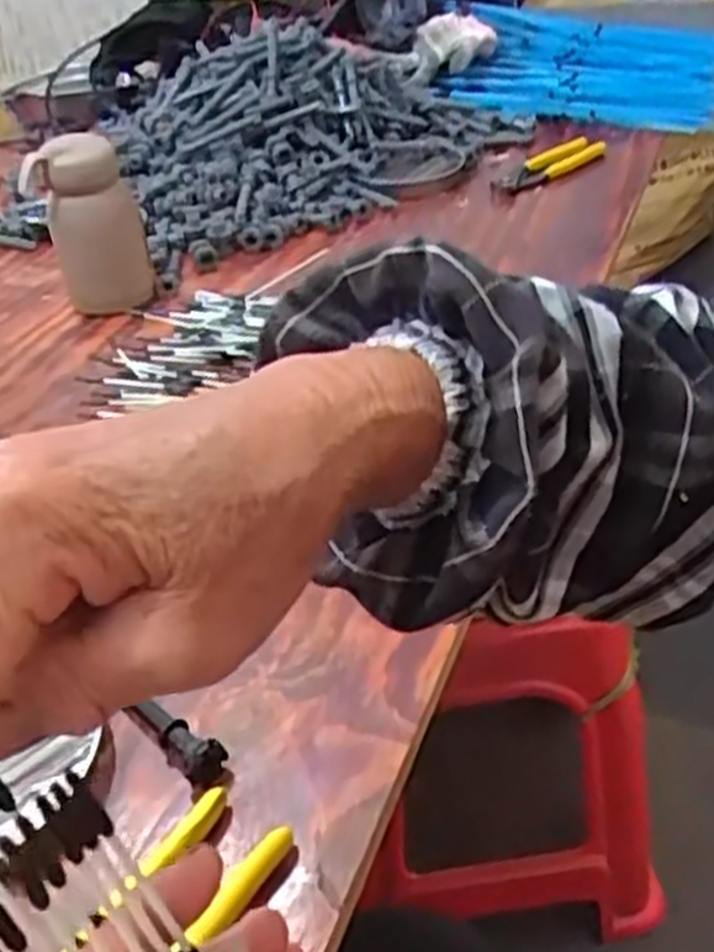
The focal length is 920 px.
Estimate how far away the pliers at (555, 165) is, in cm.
99.8
